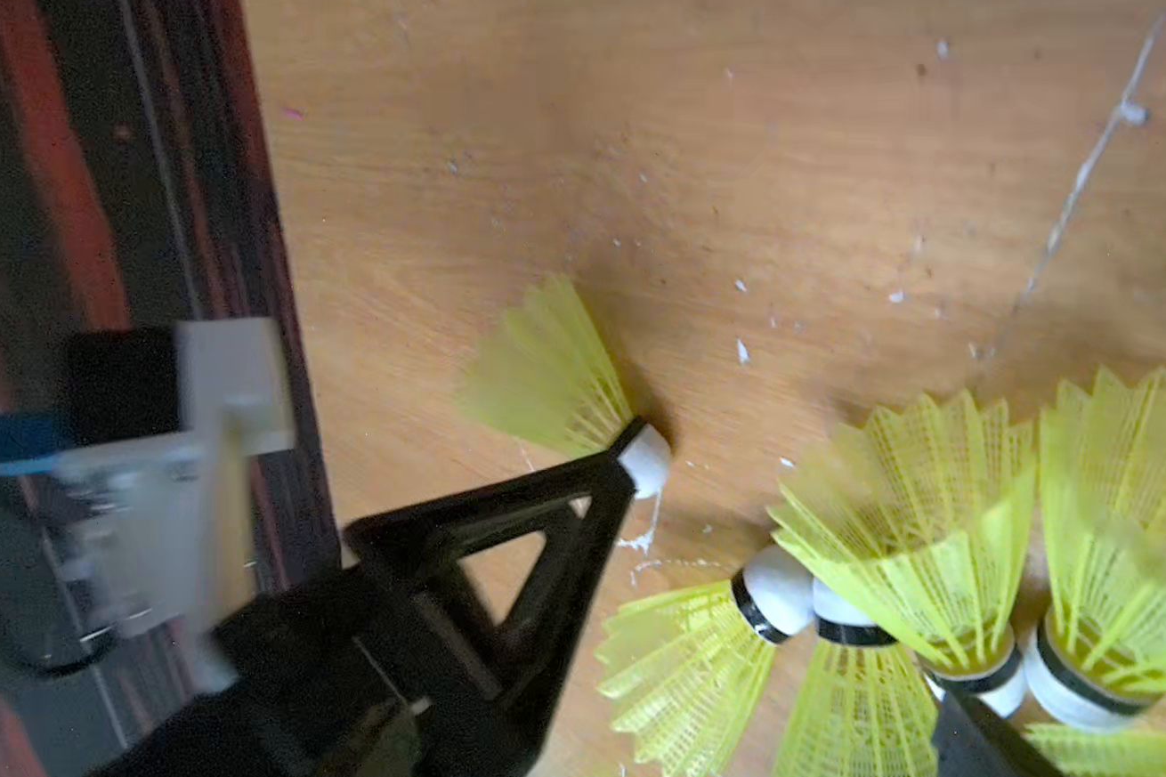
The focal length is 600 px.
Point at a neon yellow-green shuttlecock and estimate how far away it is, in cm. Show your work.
Pixel: (895, 556)
Opposite edges: (863, 609), (1009, 422)
Apparent size = sqrt((1009 - 863)**2 + (609 - 422)**2) = 237 px
True size ~ 5.9 cm
Depth = focal length * true size / apparent size = 600 * 5.9 / 237 = 14.9 cm
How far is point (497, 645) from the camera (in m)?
0.144
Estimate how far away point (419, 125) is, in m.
0.282
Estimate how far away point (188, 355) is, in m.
0.156
